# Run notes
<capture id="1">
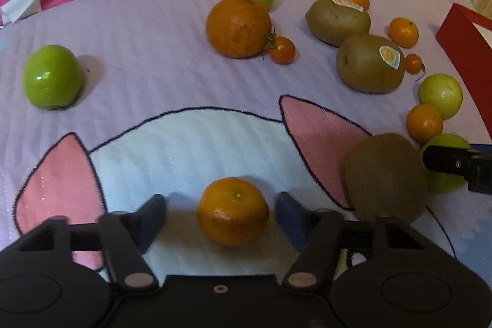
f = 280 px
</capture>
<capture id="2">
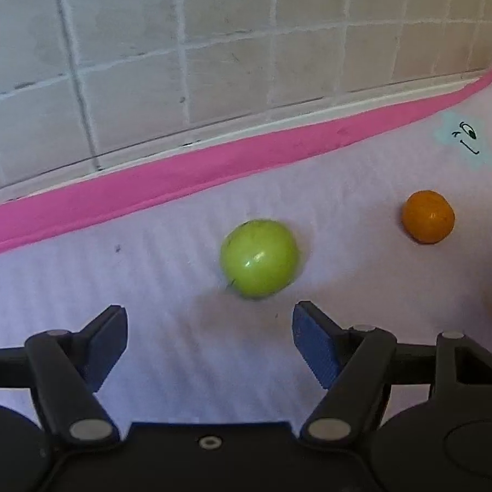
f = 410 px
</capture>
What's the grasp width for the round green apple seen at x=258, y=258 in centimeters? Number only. 4.8
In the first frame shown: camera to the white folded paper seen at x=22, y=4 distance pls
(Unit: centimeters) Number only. 24.2
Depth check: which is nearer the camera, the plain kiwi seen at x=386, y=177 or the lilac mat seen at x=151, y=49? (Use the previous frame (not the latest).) plain kiwi
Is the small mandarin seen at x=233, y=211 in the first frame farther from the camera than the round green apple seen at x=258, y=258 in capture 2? No.
